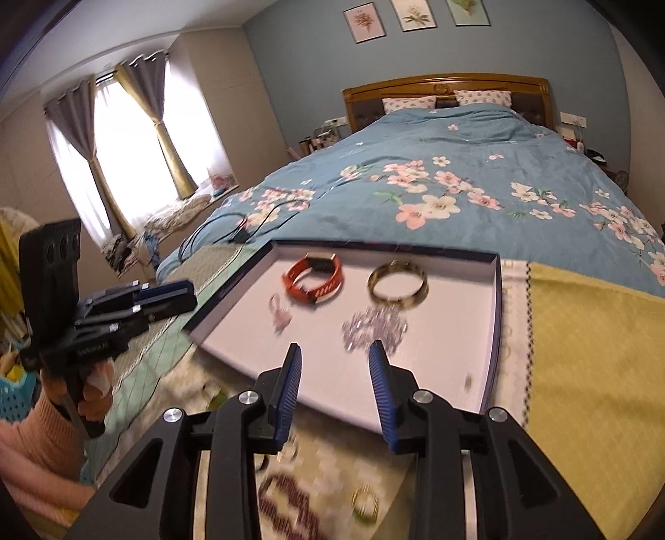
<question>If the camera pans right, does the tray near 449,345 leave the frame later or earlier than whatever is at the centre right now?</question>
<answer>Later.</answer>
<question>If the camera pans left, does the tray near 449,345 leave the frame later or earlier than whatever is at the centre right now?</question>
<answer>Earlier.</answer>
